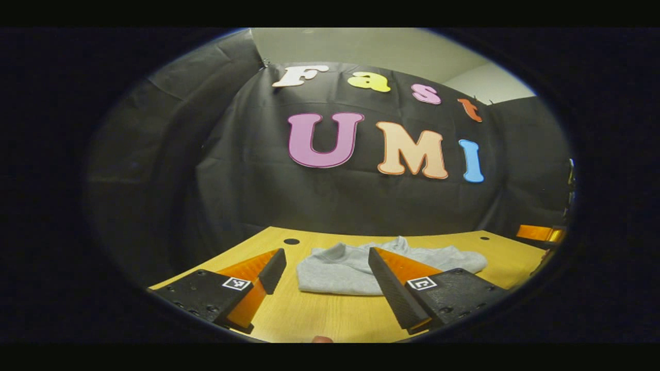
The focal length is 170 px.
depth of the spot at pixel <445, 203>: 61 centimetres
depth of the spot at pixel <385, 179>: 64 centimetres
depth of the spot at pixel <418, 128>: 65 centimetres
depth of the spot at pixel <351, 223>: 65 centimetres
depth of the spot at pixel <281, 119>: 64 centimetres
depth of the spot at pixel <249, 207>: 65 centimetres
